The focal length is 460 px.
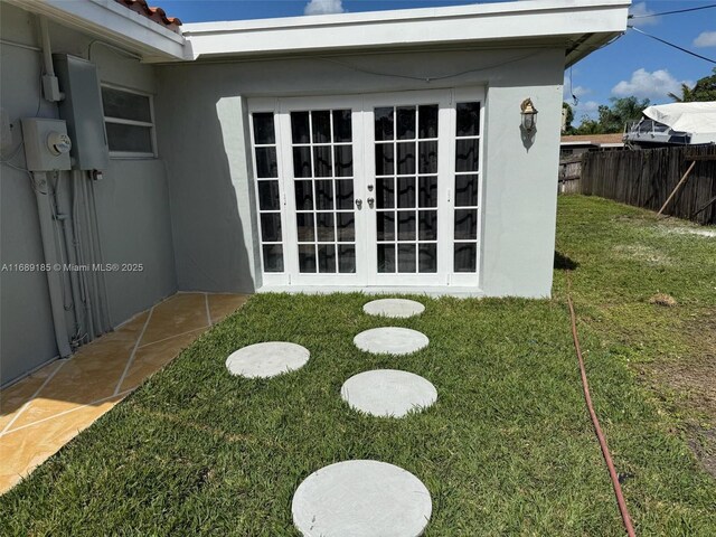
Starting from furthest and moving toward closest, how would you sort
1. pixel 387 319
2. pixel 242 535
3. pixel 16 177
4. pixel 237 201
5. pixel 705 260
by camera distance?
pixel 705 260, pixel 237 201, pixel 387 319, pixel 16 177, pixel 242 535

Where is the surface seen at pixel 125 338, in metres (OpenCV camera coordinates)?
(-2.38, 0.72, 4.74)

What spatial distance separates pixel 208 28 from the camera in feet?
17.2

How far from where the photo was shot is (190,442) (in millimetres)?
2904

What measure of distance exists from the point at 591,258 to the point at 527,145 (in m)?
3.79

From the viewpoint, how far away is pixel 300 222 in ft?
20.1

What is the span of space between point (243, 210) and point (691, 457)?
5080 mm

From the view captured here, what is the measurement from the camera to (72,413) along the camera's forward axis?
3316 millimetres

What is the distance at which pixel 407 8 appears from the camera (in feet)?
15.9

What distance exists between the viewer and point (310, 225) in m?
6.11

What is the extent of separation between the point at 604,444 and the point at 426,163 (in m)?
3.83

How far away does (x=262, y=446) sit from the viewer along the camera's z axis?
2855mm

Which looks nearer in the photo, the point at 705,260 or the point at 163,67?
the point at 163,67

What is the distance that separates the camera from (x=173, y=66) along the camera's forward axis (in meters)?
5.69

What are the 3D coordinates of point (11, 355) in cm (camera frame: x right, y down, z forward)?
(-281, 70, 375)

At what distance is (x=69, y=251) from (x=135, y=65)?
2412mm

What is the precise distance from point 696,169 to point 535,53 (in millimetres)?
9574

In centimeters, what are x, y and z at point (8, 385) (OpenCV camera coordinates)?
(-281, 94, 371)

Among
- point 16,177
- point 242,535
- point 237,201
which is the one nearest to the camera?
point 242,535

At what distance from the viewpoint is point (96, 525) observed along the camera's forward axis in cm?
225

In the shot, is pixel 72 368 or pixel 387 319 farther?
pixel 387 319

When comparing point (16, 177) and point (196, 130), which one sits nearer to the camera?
point (16, 177)

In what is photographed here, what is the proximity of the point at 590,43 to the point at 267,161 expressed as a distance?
4.05 m
